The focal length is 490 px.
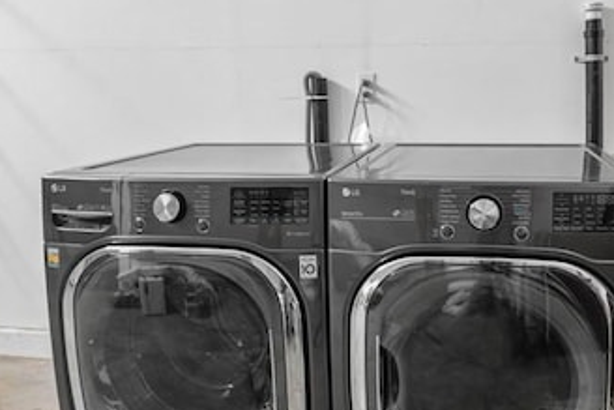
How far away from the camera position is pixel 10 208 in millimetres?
2267

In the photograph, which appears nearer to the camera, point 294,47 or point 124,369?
point 124,369

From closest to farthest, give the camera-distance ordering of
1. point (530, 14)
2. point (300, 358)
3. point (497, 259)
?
point (497, 259) < point (300, 358) < point (530, 14)

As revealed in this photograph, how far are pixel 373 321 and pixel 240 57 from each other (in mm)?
1157

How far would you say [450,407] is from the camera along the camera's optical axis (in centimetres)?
105

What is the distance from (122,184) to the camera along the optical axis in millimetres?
1157

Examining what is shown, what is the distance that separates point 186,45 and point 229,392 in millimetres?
1223

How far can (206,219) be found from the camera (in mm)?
1107

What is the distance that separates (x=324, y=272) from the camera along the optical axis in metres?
1.05

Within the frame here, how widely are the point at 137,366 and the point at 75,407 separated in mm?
161

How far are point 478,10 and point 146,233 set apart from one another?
1.18 metres

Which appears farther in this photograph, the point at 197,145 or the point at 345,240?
the point at 197,145

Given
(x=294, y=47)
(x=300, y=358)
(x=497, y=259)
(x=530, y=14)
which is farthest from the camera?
(x=294, y=47)

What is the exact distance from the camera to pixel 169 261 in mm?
1148

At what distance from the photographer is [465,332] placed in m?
1.00

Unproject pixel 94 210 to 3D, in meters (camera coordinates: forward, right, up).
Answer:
(1.19, -0.44, 0.00)

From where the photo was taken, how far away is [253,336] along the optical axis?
1148 mm

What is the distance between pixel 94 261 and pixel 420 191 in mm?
727

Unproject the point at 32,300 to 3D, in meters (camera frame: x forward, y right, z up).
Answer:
(2.33, -1.06, -0.37)

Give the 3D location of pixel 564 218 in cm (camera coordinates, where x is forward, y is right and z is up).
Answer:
(87, 50, -3)

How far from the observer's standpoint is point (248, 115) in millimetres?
1850

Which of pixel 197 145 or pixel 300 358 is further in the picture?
pixel 197 145

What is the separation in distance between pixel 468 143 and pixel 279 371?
37.7 inches
